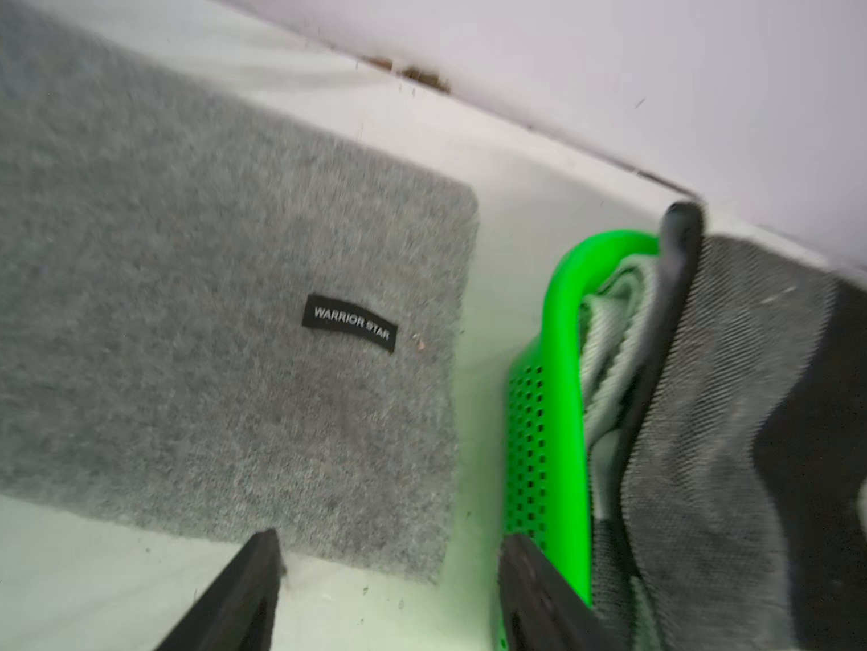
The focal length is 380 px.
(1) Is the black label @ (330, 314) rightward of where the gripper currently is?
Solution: no
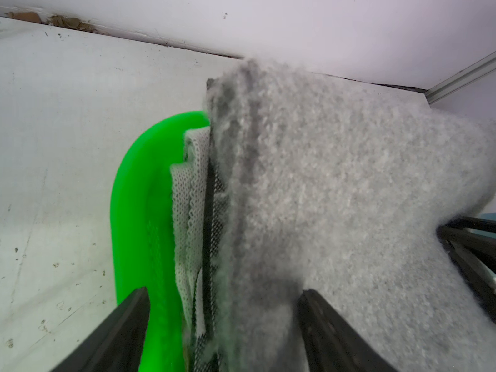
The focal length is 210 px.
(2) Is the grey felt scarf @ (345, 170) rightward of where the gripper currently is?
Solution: yes
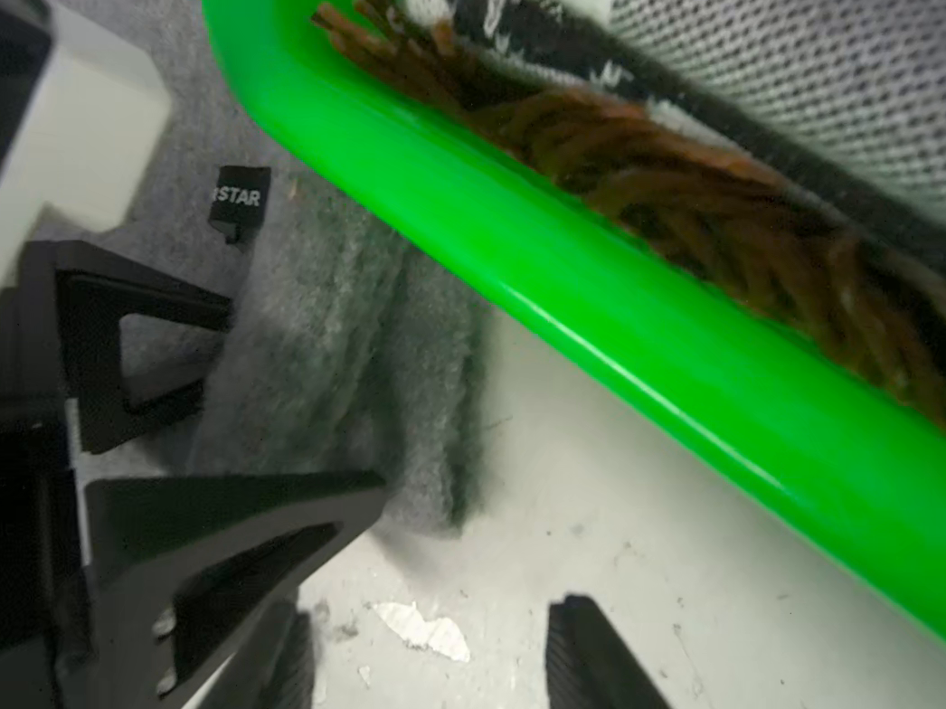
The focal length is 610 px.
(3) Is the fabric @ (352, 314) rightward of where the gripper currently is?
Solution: no
